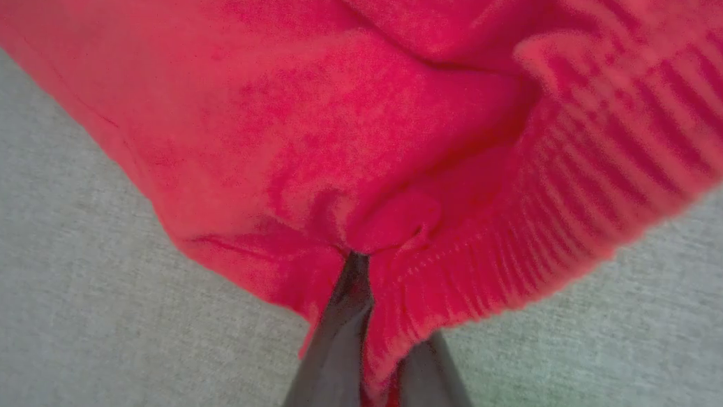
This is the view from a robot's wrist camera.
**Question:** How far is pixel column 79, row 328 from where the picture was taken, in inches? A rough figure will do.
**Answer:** 5 in.

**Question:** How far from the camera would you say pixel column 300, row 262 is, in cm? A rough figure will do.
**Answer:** 10 cm.

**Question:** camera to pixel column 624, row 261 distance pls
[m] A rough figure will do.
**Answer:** 0.09 m.

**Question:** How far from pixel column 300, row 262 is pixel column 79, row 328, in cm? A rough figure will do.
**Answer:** 9 cm.

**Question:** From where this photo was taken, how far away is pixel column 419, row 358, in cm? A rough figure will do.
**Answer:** 7 cm.

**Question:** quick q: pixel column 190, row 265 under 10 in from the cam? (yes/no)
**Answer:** Yes.

